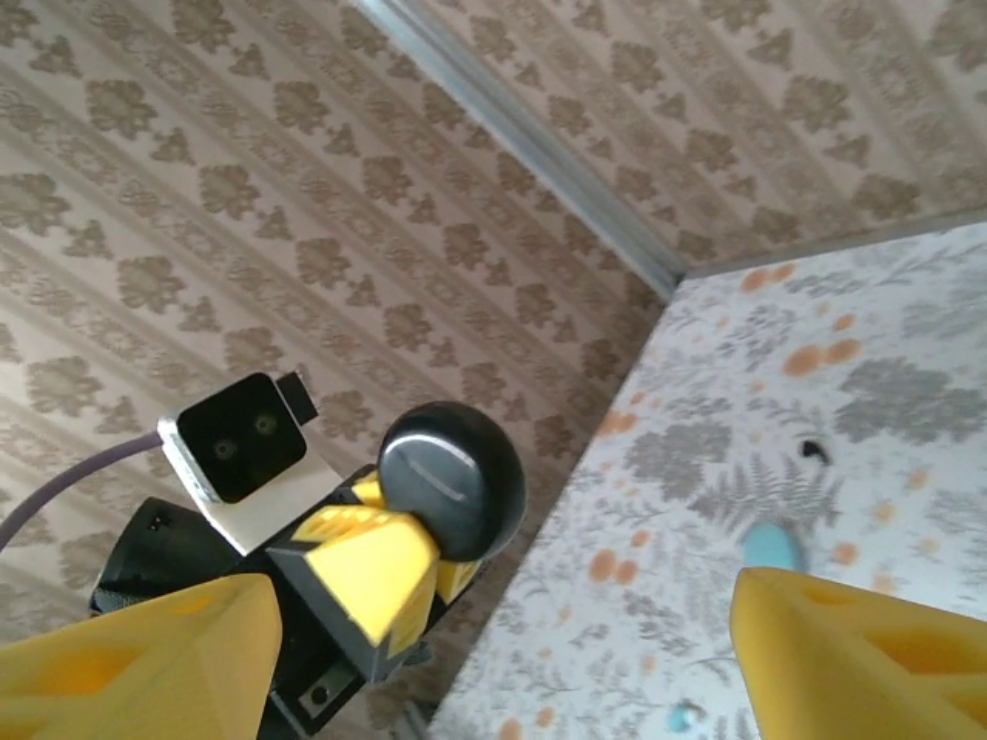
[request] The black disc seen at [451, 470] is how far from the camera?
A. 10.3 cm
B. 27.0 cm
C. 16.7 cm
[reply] C
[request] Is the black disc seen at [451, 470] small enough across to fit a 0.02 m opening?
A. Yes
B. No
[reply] B
